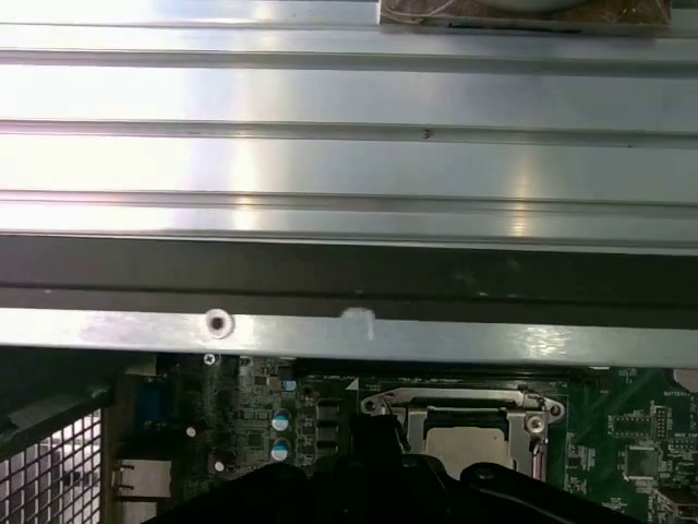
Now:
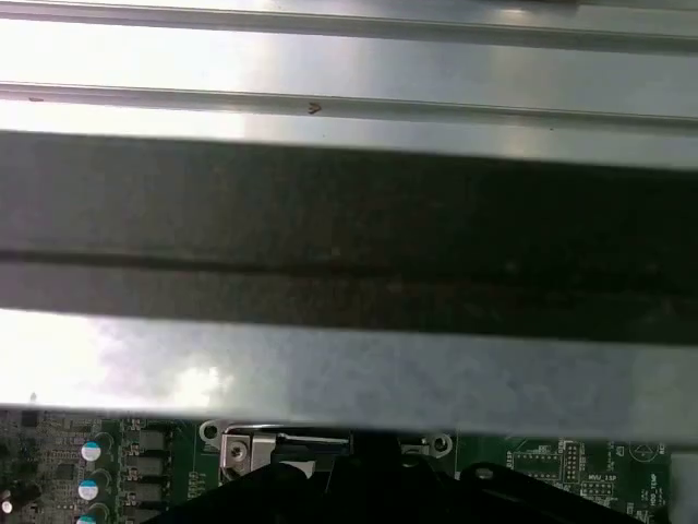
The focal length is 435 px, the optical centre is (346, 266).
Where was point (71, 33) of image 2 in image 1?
[226, 77]
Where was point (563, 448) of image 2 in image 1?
[653, 412]
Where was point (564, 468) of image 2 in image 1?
[655, 428]
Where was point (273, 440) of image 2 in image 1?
[424, 412]
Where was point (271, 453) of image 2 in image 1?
[423, 422]
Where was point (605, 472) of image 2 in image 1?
[689, 430]
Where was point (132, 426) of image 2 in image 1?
[306, 403]
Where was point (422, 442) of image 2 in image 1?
[542, 409]
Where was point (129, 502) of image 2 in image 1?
[305, 462]
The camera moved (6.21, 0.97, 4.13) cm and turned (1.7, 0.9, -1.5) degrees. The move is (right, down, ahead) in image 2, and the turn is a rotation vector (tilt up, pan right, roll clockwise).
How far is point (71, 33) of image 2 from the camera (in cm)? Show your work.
Same point in image 1: (226, 77)
Lens distortion: small
Without the rotation = (226, 77) rotated by (-1.7, -0.9, 1.5) degrees = (225, 88)
Parallax in x = 225 - 71 = 154 px
Pixels from centre = 225 - 346 = -121 px
Depth = (focal length * move right - pixels from centre * move ahead) / parallax = (435 * 6.21 - (-121) * 4.13) / 154 = (2701.35 - (-499.73)) / 154 = 3201.08 / 154 = 20.8 cm
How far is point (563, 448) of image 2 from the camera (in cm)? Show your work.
Same point in image 1: (653, 412)
Lens distortion: small
Without the rotation = (653, 412) rotated by (-1.7, -0.9, 1.5) degrees = (642, 433)
Parallax in x = 642 - 563 = 79 px
Pixels from centre = 642 - 346 = 296 px
Depth = (focal length * move right - pixels from centre * move ahead) / parallax = (435 * 6.21 - 296 * 4.13) / 79 = (2701.35 - 1222.48) / 79 = 1478.87 / 79 = 18.7 cm
